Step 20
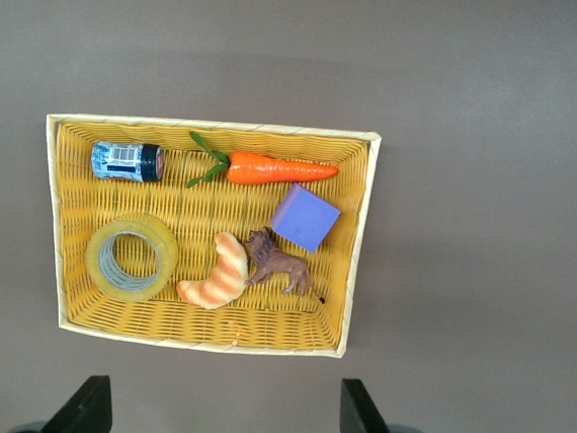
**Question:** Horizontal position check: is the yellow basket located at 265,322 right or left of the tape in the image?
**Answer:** right

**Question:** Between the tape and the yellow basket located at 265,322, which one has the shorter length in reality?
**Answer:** tape

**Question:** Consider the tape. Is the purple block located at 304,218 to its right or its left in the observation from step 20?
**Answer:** right

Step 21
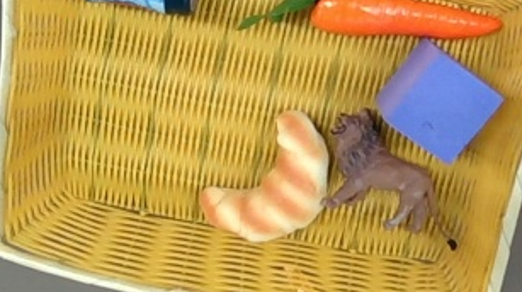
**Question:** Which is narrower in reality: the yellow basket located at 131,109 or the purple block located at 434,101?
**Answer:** purple block

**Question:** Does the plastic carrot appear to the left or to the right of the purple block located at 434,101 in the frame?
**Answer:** left

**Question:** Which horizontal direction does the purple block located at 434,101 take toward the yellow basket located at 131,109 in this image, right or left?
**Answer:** left

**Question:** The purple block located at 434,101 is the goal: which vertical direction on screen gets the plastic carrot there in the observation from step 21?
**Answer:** down

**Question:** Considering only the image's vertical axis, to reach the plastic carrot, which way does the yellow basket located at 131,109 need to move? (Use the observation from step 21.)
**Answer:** up

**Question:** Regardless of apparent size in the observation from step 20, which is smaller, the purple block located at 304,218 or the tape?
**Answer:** purple block

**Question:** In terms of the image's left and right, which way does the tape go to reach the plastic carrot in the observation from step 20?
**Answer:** right

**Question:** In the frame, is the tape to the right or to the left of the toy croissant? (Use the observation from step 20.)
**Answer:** left

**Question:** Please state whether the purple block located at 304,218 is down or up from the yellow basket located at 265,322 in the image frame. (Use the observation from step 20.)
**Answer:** up

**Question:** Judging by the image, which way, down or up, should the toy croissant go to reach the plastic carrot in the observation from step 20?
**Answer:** up

